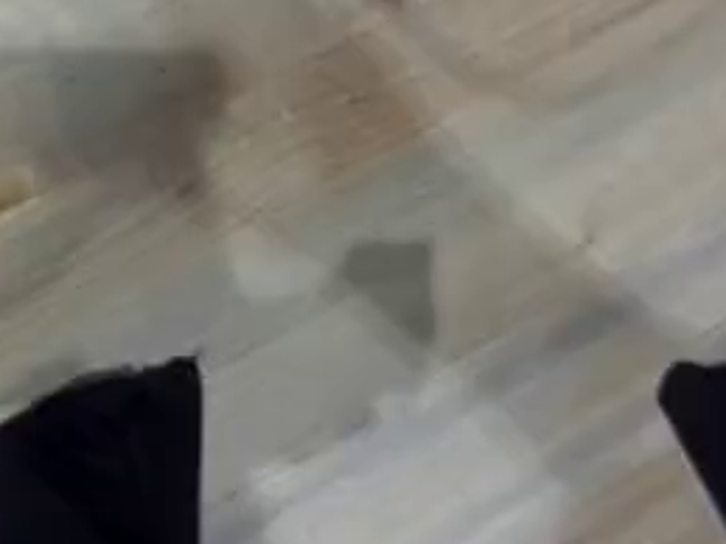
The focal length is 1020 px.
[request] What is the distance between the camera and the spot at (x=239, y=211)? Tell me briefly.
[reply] Around 15.4 in.
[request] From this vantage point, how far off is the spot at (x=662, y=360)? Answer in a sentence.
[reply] Its depth is about 18.4 in.
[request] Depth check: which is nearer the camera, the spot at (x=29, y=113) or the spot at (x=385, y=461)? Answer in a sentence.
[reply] The spot at (x=29, y=113) is closer.
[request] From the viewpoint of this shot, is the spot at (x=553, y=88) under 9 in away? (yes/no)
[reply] No.
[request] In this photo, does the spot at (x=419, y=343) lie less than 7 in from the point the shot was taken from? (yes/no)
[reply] No.
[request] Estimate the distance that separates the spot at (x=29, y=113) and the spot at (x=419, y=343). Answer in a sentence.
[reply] I get 7.1 in.
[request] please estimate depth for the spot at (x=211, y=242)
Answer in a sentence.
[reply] It's 15.3 in away.
